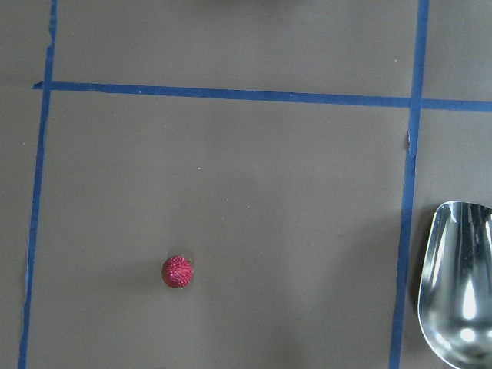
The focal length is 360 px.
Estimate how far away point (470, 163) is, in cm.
34.3
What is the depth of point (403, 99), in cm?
35.2
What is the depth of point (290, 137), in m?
0.367
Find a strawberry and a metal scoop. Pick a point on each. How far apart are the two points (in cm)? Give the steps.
Strawberry: pixel (177, 268), depth ≈ 35.4 cm
Metal scoop: pixel (455, 294), depth ≈ 33.2 cm
Gap in the image plane ≈ 26.6 cm
Depth gap = 35.4 − 33.2 = 2.2 cm
Total distance = √(gap in the image plane² + depth gap²) = √(26.6² + 2.2²) = 26.7 cm
